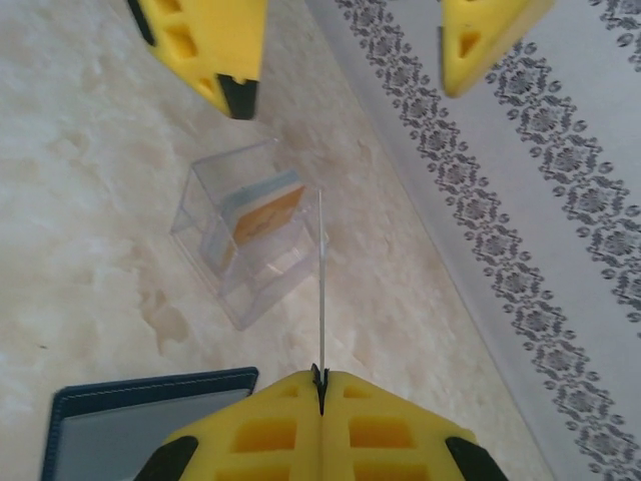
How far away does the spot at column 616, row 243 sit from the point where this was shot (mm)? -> It's 478 mm away.
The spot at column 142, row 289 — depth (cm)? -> 27.2 cm, roughly.
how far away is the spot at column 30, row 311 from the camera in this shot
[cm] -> Maybe 22.4 cm.
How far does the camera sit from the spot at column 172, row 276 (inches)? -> Maybe 11.5 in.
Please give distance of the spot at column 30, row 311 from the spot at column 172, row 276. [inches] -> Estimated: 3.5 in.
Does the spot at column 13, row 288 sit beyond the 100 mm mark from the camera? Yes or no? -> yes
